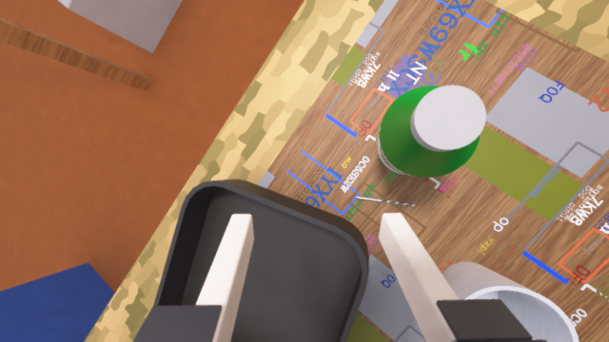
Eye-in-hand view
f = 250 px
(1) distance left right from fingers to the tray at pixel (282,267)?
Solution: Left by 1.1 inches.
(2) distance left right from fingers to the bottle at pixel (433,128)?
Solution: Right by 2.2 inches.
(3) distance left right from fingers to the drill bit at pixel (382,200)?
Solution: Right by 3.1 inches.
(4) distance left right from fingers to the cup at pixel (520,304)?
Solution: Right by 6.9 inches.
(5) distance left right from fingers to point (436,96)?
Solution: Right by 2.2 inches.
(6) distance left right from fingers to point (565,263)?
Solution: Right by 9.2 inches.
